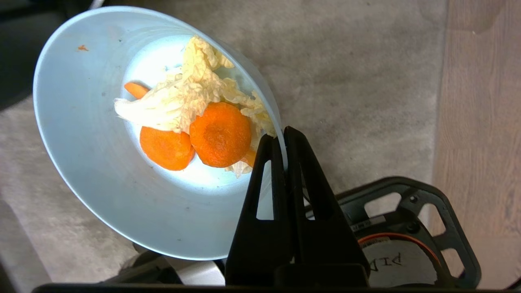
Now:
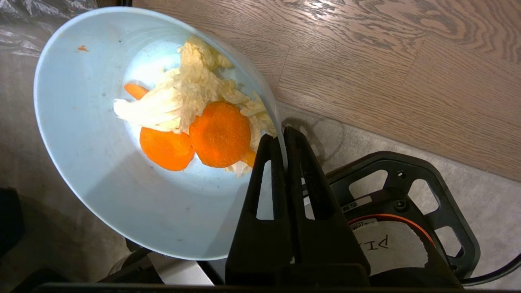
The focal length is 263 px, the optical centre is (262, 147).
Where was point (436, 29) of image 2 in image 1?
out of view
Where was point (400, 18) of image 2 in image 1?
out of view
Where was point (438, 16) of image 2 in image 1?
out of view
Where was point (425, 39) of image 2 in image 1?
out of view
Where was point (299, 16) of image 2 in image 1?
out of view
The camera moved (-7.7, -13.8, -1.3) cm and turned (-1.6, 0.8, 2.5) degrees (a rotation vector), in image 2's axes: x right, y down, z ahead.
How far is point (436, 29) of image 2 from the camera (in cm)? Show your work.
Match in image 1: out of view, so can't triangulate
Estimated depth ≈ 63.6 cm
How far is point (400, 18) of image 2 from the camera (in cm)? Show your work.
Match in image 1: out of view, so can't triangulate
Estimated depth ≈ 63.4 cm
